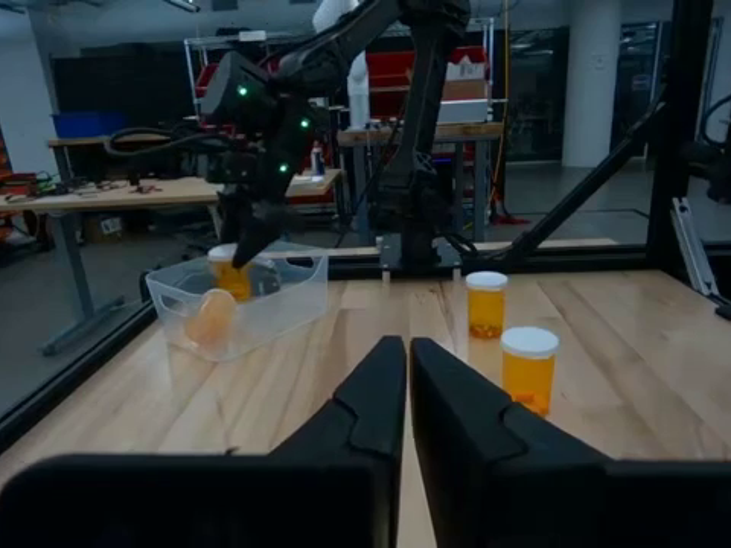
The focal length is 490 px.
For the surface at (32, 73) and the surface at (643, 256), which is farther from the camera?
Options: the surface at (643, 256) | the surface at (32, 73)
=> the surface at (32, 73)
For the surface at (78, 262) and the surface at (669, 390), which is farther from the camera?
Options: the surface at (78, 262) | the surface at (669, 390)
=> the surface at (78, 262)
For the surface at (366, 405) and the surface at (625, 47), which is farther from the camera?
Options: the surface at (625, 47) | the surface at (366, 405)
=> the surface at (625, 47)
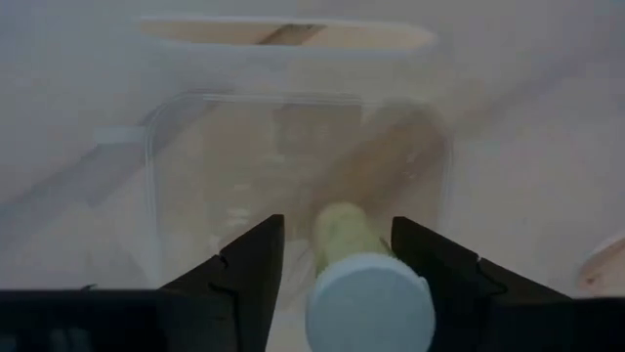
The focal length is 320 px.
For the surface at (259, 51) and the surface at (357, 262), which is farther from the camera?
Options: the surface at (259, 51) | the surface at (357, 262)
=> the surface at (259, 51)
